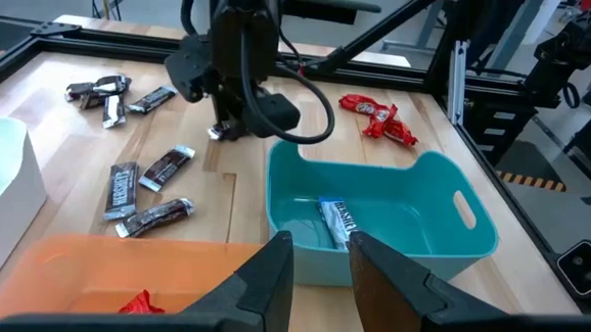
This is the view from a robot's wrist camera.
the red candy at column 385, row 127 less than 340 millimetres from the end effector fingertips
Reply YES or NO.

NO

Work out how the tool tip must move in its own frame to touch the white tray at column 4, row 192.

252 millimetres left; 43 millimetres down; 159 millimetres forward

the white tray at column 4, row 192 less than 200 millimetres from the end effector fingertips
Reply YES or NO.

NO

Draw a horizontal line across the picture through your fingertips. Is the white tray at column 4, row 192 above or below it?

above

